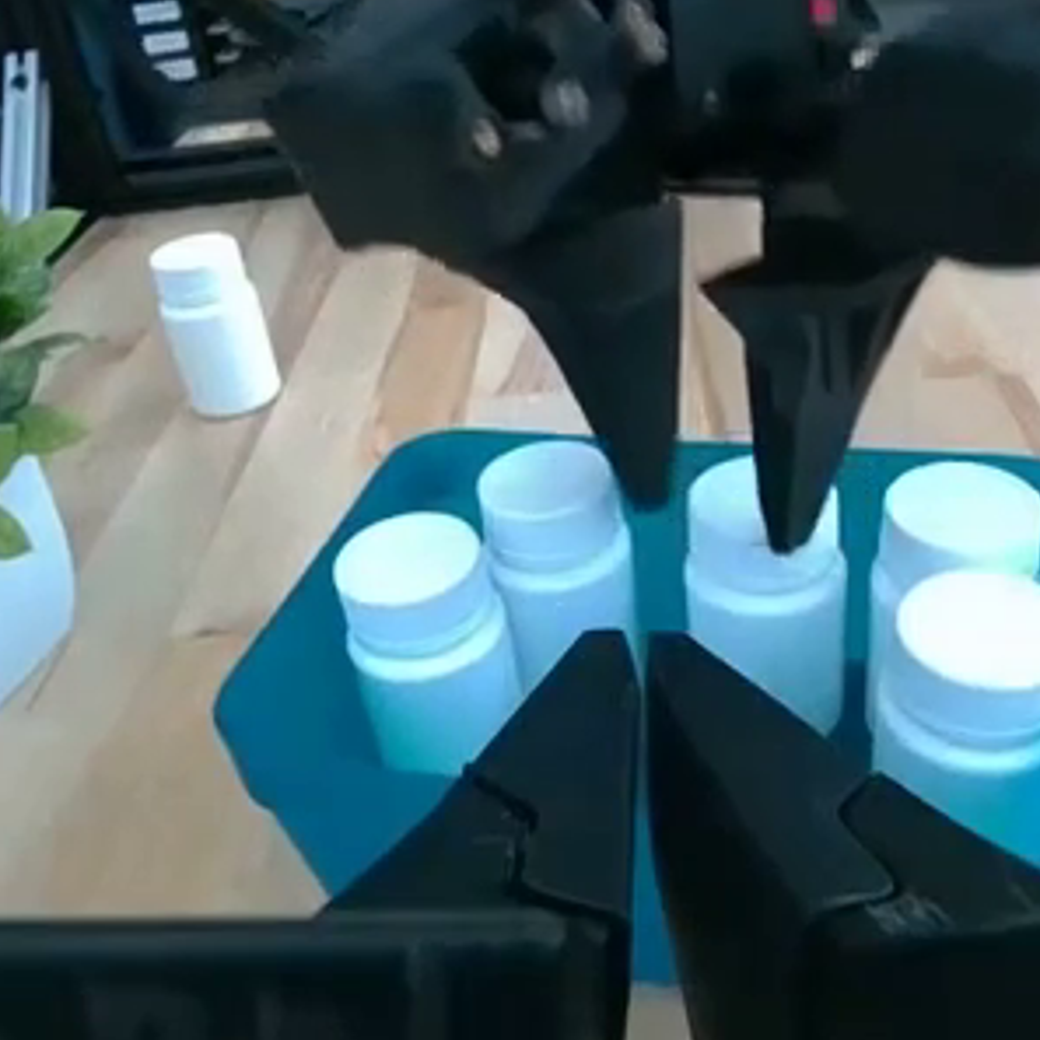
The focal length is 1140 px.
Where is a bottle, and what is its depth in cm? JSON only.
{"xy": [761, 593], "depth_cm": 26.7}
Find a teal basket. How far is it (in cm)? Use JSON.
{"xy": [341, 803], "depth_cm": 23.6}
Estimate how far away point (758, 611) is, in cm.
26.5
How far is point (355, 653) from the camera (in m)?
0.272
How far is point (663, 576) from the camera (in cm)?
33.5
